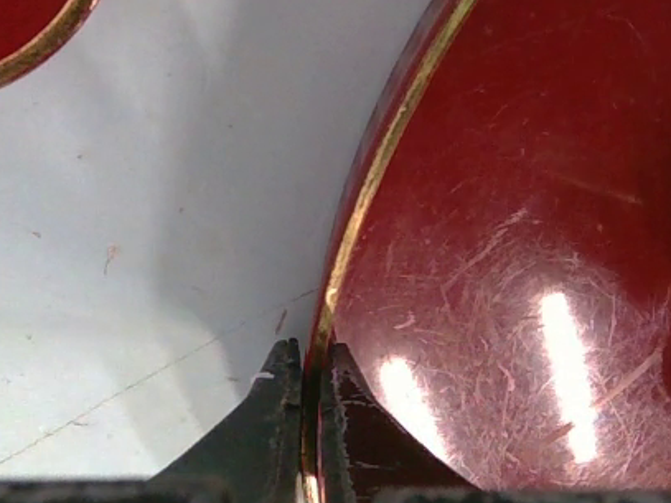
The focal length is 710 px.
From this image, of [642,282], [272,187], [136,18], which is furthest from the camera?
[642,282]

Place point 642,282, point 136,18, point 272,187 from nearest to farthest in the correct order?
1. point 136,18
2. point 272,187
3. point 642,282

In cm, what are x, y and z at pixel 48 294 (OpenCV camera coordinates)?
(-5.4, 0.8, 13.2)

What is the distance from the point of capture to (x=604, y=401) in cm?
17.9

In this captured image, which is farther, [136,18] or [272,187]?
[272,187]

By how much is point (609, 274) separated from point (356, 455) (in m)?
0.10

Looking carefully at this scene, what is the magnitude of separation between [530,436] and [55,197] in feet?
0.41

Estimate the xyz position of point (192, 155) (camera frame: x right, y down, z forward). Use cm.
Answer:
(-2.6, -1.7, 12.6)

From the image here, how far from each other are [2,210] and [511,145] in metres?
0.10

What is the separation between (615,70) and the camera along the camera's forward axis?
0.453ft

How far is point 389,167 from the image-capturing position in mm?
134

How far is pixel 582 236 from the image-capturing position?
6.07 inches

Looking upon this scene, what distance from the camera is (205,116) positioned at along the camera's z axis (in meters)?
0.12

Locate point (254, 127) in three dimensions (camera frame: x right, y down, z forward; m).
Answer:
(-0.015, -0.022, 0.127)

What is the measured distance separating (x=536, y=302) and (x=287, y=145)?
0.225 feet

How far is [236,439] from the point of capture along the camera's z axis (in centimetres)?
9.1

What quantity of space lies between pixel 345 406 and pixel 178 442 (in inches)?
2.68

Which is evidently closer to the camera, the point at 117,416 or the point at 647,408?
the point at 117,416

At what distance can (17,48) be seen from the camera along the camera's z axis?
0.302ft

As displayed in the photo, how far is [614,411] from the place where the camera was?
0.18m

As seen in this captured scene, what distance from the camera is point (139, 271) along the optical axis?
0.14m

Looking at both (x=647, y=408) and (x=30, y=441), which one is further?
(x=647, y=408)

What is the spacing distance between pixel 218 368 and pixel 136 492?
0.389 ft
